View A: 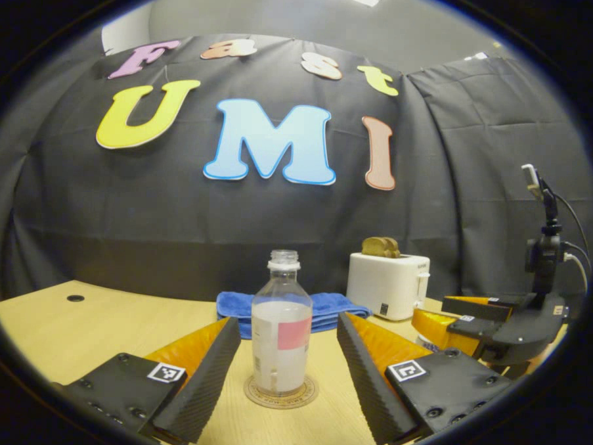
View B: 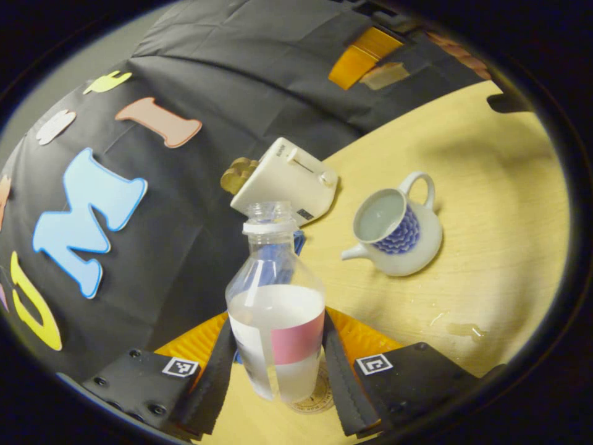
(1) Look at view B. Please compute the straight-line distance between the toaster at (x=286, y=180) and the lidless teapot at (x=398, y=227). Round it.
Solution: About 0.23 metres, straight-line.
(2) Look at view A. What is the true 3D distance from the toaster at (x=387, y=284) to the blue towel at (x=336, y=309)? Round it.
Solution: Estimated: 0.14 metres.
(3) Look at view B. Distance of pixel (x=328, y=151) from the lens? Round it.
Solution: Estimated at 0.60 metres.
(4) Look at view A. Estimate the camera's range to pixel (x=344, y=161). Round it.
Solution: It's roughly 0.63 metres from the lens.
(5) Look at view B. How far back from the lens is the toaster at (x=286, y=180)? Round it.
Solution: It's about 0.33 metres away.
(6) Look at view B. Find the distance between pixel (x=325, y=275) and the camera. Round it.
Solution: About 0.28 metres.
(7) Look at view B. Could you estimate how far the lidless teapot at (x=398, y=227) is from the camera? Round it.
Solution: 0.14 metres or so.
